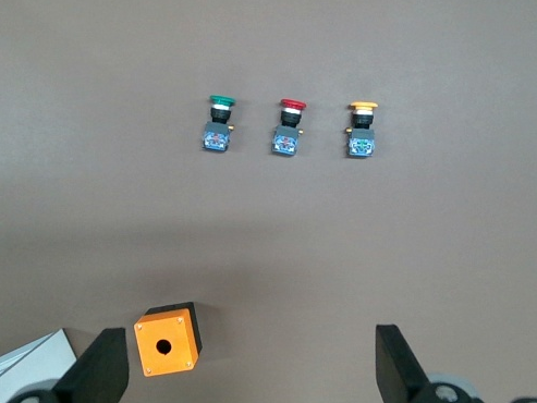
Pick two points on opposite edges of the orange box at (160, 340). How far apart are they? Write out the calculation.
Real span ~ 8.5 cm
Edge pixels: (137, 345), (198, 333)
Span in pixels = sqrt((198 - 137)**2 + (345 - 333)**2) = 62 px
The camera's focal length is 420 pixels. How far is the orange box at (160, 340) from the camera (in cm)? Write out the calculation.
Depth = focal length * real span / span in pixels = 420 * 8.5 / 62 = 57.6 cm
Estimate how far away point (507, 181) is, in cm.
62.0
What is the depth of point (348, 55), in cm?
61.5
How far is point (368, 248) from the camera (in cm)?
63.3
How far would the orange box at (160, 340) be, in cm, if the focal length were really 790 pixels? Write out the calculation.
Depth = focal length * real span / span in pixels = 790 * 8.5 / 62 = 108.3 cm
